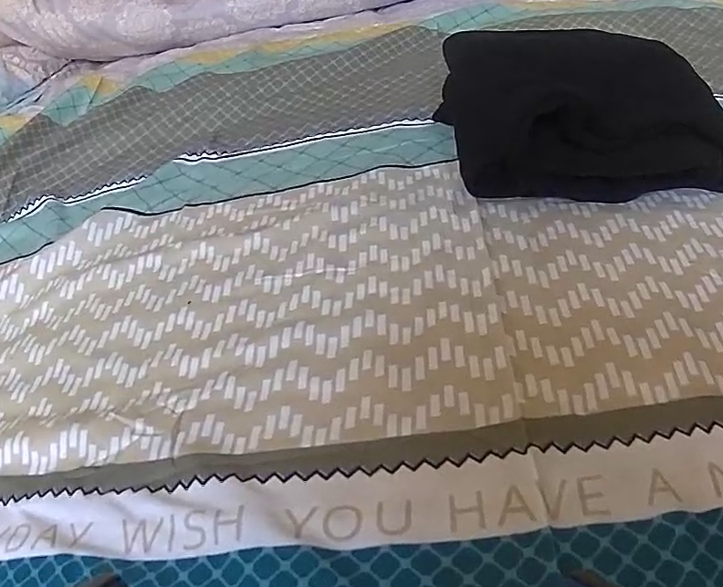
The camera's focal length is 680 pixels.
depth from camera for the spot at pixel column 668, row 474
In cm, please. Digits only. 26.1
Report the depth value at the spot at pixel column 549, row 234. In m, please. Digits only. 0.419
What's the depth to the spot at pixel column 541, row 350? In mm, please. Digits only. 337
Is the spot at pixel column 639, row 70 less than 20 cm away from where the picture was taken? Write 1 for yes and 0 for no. 0
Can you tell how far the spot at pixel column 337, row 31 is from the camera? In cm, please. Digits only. 90.1
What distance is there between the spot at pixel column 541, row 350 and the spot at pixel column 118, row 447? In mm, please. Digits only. 226
